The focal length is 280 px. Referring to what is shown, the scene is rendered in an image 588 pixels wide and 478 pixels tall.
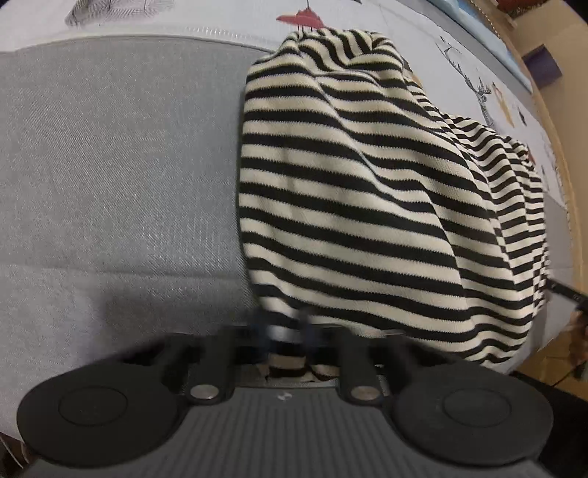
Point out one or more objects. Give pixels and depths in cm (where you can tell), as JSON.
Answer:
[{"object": "black-and-cream striped garment", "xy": [368, 191]}, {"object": "grey bed cover", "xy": [110, 166], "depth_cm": 15.4}]

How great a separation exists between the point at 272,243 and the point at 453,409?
122 mm

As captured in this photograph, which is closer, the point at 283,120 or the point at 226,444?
the point at 226,444

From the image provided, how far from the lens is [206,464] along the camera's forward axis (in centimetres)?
3.7

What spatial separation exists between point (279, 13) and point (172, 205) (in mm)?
256

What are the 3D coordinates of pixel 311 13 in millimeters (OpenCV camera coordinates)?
(26, -289, 247)

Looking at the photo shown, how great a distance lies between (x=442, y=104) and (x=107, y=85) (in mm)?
408

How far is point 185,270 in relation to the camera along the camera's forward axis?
0.166 meters

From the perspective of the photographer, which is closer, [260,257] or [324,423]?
[324,423]

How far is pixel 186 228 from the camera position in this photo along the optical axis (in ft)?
0.560

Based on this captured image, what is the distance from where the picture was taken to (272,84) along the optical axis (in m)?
0.144

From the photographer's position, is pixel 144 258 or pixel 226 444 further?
pixel 144 258

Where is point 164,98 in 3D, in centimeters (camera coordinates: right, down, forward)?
(-9.7, -11.5, 17.3)

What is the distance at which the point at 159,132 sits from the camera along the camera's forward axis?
0.170m

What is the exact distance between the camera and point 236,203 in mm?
186

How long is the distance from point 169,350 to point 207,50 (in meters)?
0.239

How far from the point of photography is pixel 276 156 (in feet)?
0.482

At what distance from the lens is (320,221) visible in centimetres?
14.5
